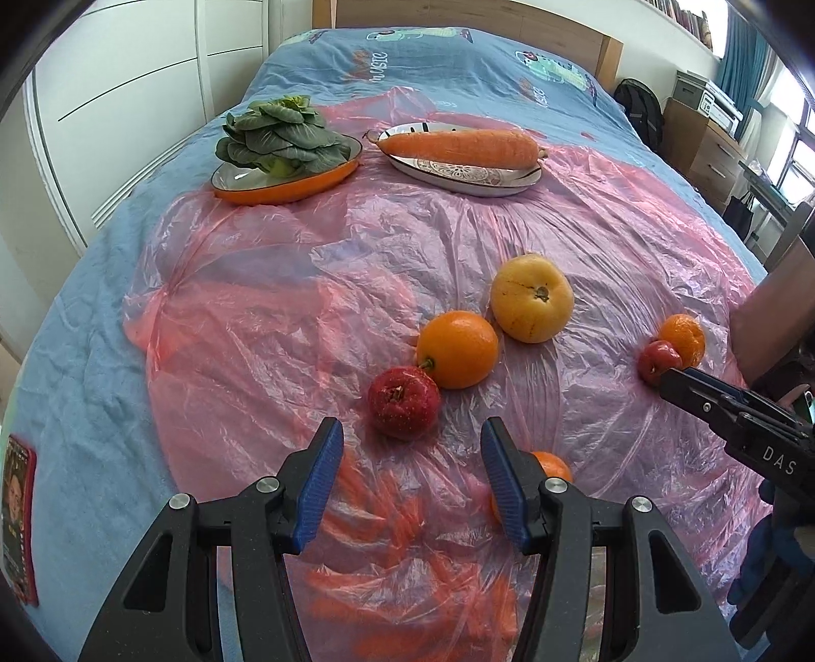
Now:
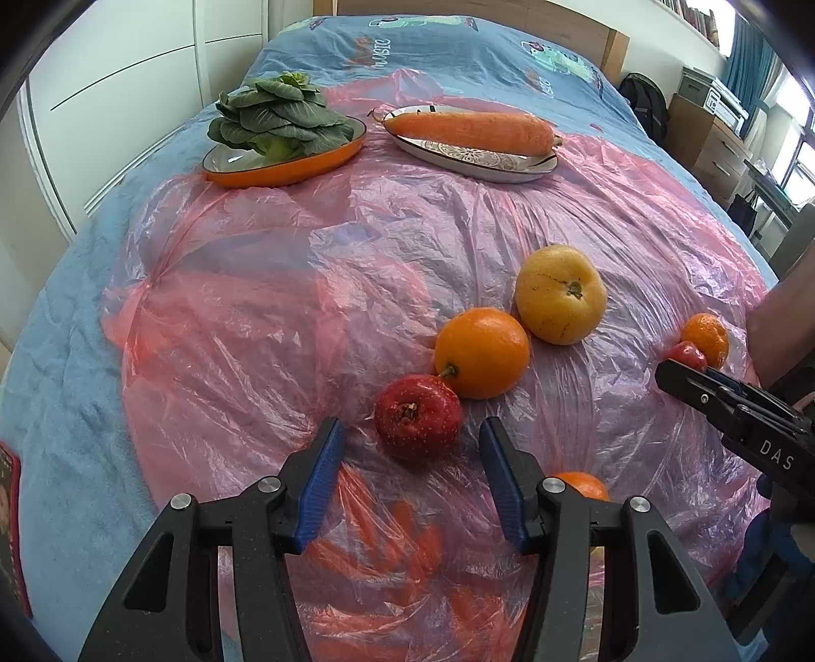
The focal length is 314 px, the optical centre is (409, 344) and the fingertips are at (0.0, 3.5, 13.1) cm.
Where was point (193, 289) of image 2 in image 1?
[209, 295]
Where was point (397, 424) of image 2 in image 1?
[386, 404]
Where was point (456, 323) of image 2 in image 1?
[434, 324]
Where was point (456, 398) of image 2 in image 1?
[435, 386]
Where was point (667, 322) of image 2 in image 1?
[642, 321]
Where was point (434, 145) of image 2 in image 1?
[424, 163]
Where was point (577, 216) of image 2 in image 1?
[556, 226]
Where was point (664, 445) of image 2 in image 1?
[633, 435]
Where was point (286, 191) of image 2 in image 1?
[289, 209]
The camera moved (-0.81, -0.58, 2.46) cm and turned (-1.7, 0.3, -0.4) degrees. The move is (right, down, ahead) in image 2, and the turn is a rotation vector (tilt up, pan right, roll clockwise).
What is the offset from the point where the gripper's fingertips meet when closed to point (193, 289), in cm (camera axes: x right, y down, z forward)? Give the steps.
In image 1: (209, 295)
Lens distortion: too large to triangulate
Estimated depth ≈ 13.7 cm
Right of the camera ≈ -11.6 cm
Down from the camera ≈ -3.0 cm
From the fingertips = (right, down, depth) − fingertips = (-11.6, -3.0, 13.7) − (0.0, 3.5, 13.1) = (-11.6, -6.5, 0.6) cm
Between the fingers? no
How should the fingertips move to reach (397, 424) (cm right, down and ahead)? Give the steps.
In image 1: (386, 404)
Lens distortion: small
Corrected for the turn = (386, 404) rotated by (1.7, -0.3, 0.4) degrees = (384, 394)
Parallax in y = 394 − 424 = -30 px
Pixels from centre = 394 − 344 = 50 px
Depth = (focal length × move down − pixels from centre × move ahead) ÷ parallax = (314 × (-0.58) − 50 × 2.46) ÷ (-30) = (-182.12 − 123) ÷ (-30) = -305.12 ÷ (-30) = 10.2 cm
Right of the camera = (x − centre x) × depth ÷ focal length = (397 − 409) × 10.2 ÷ 314 = -0.4 cm
Down from the camera = (y − centre y) × depth ÷ focal length = (424 − 344) × 10.2 ÷ 314 = 2.6 cm
From the fingertips = (right, down, depth) − fingertips = (-0.4, 2.6, 10.2) − (0.0, 3.5, 13.1) = (-0.4, -0.9, -2.9) cm
Between the fingers? maybe
